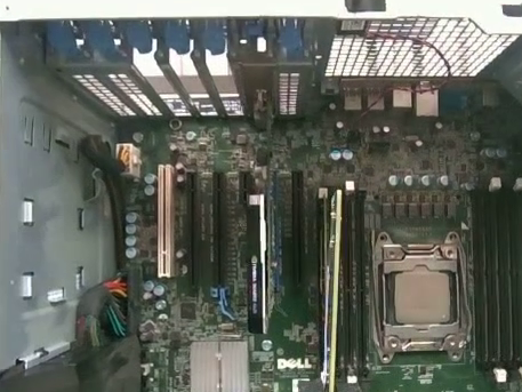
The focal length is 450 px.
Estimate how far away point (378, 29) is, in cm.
25.5
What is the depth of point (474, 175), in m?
0.365
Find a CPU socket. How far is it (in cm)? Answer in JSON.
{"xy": [419, 279], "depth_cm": 35.3}
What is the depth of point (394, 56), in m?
0.294
